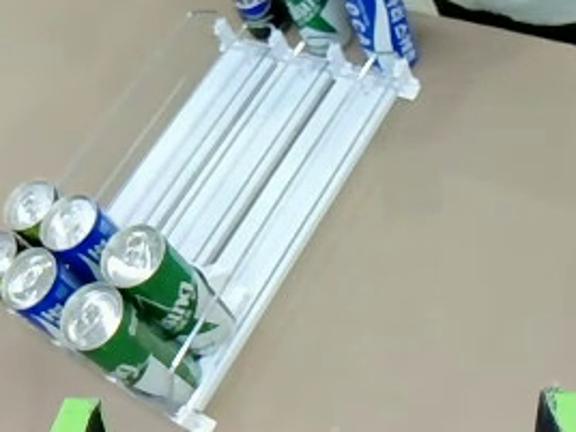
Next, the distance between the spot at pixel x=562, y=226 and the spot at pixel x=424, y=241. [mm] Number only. 115
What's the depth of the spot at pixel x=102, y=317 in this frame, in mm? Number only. 535
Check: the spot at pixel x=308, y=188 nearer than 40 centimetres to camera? No
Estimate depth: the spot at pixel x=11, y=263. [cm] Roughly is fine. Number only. 59
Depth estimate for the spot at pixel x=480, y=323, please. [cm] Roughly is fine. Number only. 59
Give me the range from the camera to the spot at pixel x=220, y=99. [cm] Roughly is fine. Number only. 80
